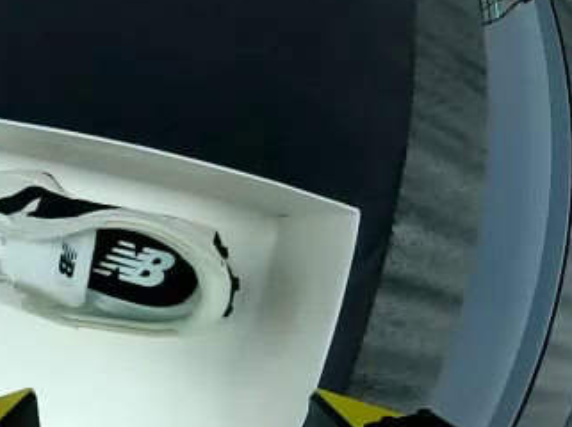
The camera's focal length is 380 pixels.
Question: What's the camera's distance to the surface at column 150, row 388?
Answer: 11.6 in.

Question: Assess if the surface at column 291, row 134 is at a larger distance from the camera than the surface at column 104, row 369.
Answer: Yes.

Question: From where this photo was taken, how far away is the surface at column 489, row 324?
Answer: 16.8 in.

